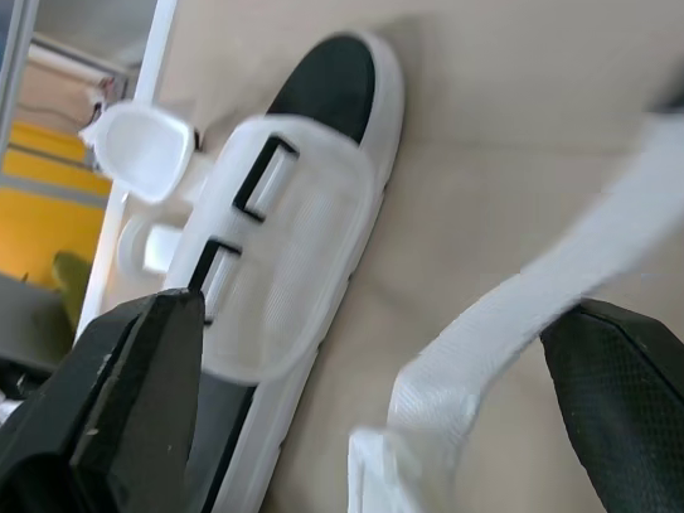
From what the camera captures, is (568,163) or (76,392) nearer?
(76,392)

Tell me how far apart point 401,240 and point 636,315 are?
0.327 feet

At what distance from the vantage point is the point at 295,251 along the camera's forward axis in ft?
0.62

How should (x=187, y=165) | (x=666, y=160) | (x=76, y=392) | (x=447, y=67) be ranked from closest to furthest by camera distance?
(x=76, y=392) < (x=666, y=160) < (x=447, y=67) < (x=187, y=165)

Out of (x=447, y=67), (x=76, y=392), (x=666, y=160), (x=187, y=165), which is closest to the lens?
(x=76, y=392)

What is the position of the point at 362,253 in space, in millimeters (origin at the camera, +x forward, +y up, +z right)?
(189, 1, 7)

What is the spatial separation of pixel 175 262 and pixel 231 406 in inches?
2.66

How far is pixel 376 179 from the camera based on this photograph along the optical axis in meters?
0.19

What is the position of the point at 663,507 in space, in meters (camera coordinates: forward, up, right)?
(0.067, -0.033, 0.043)

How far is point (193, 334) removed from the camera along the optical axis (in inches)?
3.50

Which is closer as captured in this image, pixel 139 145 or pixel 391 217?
pixel 391 217

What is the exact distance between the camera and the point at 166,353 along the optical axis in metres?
0.07

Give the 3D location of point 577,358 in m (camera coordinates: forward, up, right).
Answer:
(0.086, -0.018, 0.040)

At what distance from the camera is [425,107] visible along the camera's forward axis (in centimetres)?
18.0

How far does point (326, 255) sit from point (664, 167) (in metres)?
0.12

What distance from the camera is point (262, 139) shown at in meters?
0.18

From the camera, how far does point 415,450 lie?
0.08m

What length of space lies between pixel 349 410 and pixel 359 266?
0.173 feet

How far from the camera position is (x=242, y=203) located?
0.18m

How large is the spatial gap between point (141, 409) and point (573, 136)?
123 millimetres

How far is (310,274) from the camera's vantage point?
19.5 centimetres

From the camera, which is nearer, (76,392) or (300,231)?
(76,392)
